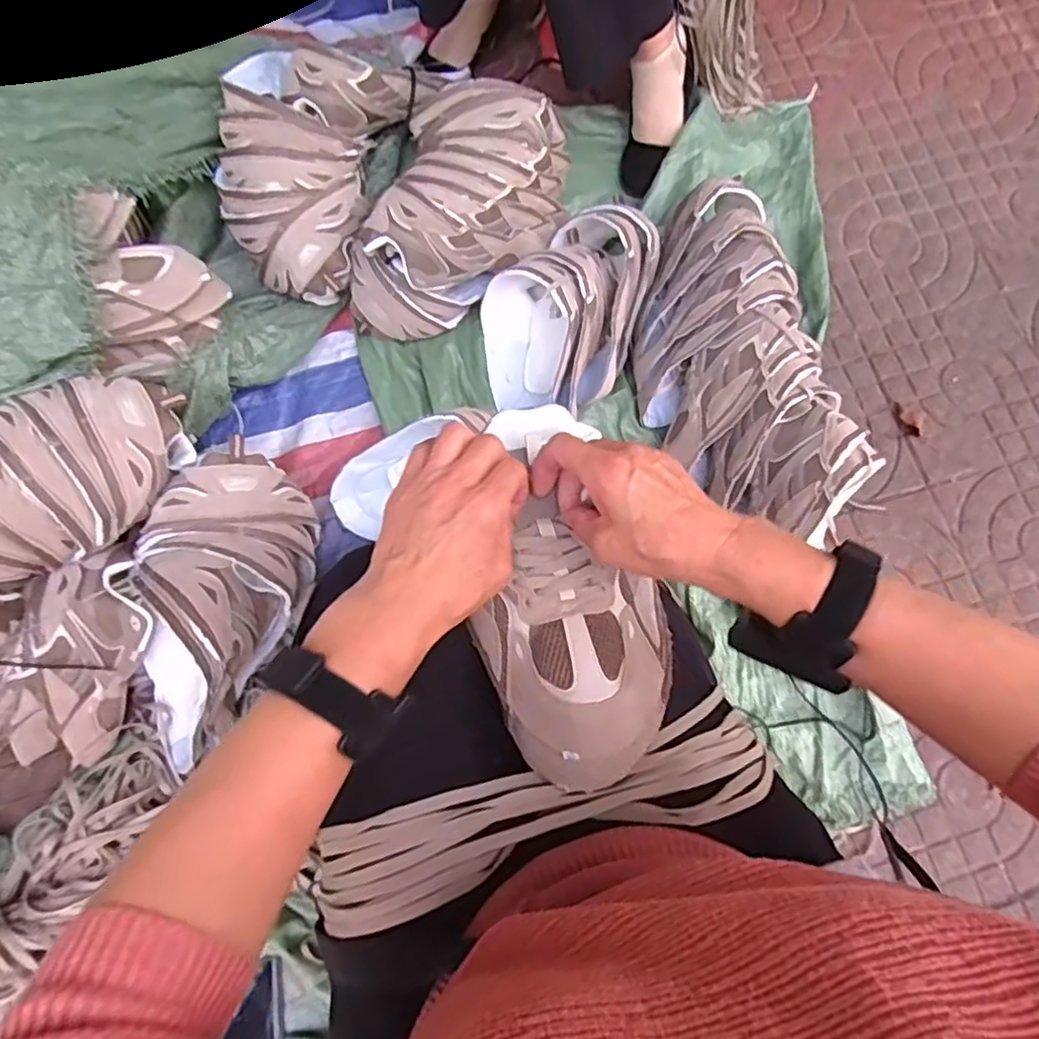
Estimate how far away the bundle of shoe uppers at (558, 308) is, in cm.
85.2
